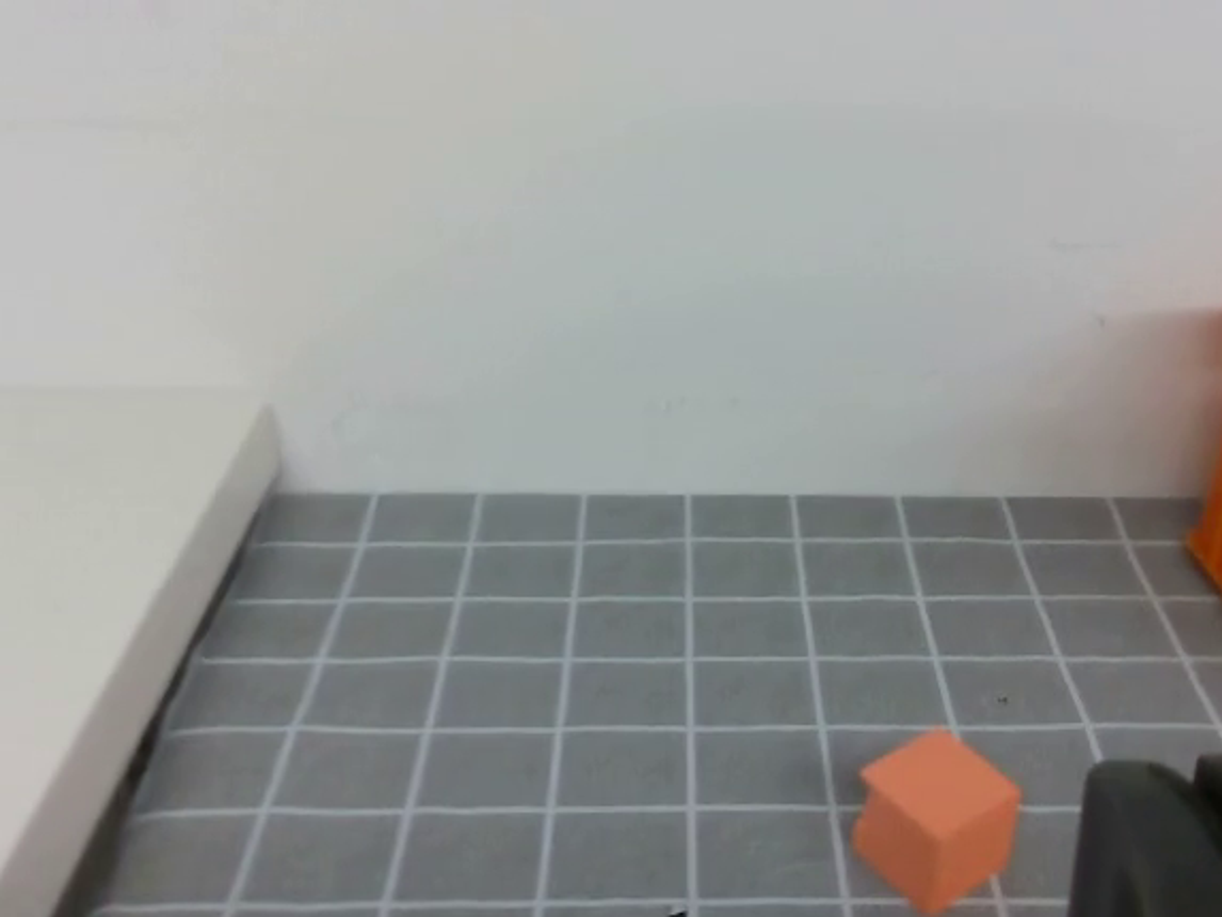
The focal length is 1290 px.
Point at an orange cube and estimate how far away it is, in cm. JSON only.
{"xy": [935, 826], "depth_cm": 39.7}
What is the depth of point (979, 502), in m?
0.616
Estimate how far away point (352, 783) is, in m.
0.464
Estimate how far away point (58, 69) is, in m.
0.519
